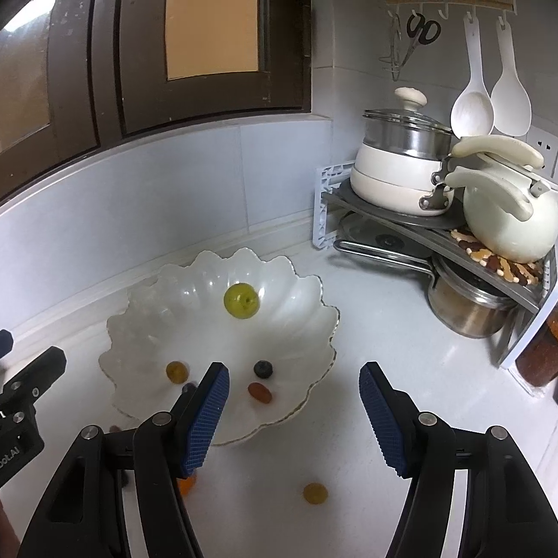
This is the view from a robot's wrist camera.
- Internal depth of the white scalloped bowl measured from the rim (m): 0.059
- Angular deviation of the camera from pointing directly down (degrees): 52
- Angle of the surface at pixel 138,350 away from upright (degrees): 41
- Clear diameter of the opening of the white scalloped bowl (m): 0.264
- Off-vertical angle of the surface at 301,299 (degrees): 36
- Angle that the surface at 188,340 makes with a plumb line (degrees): 84
